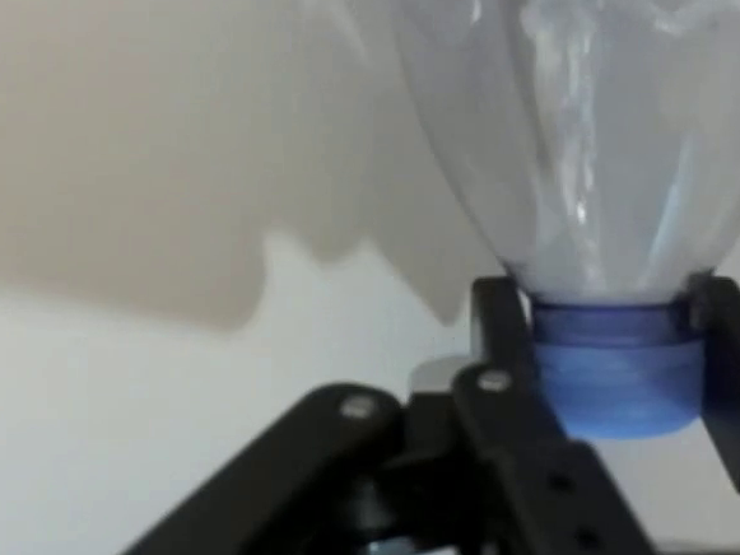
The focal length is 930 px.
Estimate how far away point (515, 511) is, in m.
0.09
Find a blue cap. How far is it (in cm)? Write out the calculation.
Pixel: (618, 351)
Endpoints: (617, 438), (618, 306)
Span in pixels = √((618 − 617)² + (438 − 306)²) = 132 px
True span ≈ 2.2 cm
Depth = focal length × true span ÷ span in pixels = 930 × 2.2 ÷ 132 = 15.5 cm
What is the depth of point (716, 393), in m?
0.15
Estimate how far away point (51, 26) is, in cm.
17.0
